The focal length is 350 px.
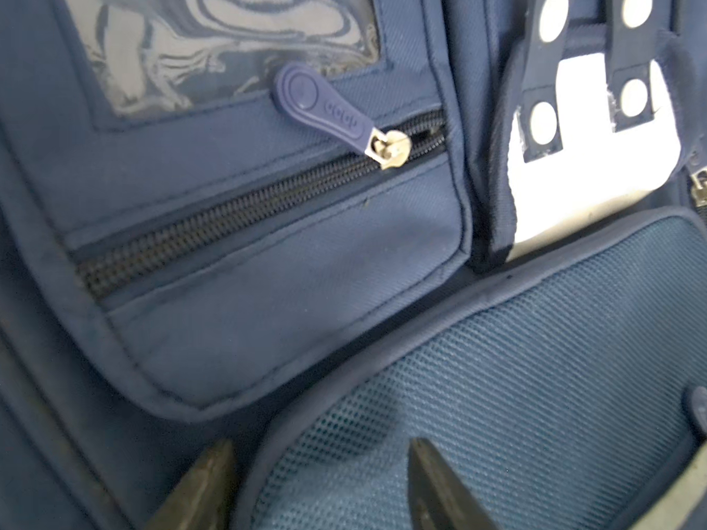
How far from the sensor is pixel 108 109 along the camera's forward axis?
0.221ft

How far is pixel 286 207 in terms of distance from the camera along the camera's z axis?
89mm

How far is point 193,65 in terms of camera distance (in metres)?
0.076

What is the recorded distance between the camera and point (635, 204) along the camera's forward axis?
0.550 feet

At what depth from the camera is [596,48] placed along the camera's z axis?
0.490ft

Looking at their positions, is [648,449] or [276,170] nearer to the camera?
[276,170]

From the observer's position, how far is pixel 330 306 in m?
0.098

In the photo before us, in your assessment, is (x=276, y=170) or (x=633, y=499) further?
(x=633, y=499)

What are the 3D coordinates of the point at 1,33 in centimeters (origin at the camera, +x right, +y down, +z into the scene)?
(-6.4, -3.9, 5.7)

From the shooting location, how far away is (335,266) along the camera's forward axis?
10.0cm

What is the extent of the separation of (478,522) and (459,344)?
0.045 m

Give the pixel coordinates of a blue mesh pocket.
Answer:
[508, 396]

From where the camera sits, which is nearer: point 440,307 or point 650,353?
point 440,307

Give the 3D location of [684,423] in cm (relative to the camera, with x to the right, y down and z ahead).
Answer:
(15.3, 7.0, 18.2)

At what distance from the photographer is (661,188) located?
7.26 inches

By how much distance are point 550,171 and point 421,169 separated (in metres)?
0.056

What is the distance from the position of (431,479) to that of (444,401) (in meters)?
0.026

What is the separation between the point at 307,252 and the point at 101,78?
0.058 meters
